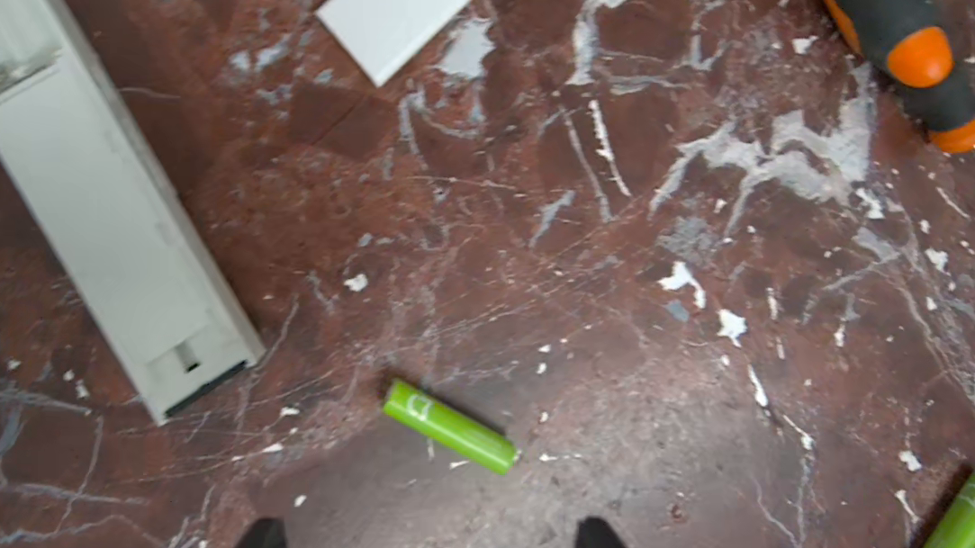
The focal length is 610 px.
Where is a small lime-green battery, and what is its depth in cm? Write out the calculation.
Pixel: (408, 405)
Edge pixels: (388, 394), (513, 462)
Apparent size = sqrt((513 - 388)^2 + (462 - 394)^2) = 142 px
Actual size ≈ 4.3 cm
Depth = focal length * actual size / apparent size = 610 * 4.3 / 142 = 18.5 cm
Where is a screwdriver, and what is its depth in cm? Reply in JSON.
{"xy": [881, 0], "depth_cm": 19.3}
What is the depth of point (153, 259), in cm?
16.2
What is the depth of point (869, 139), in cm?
21.5
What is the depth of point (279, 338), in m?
0.187
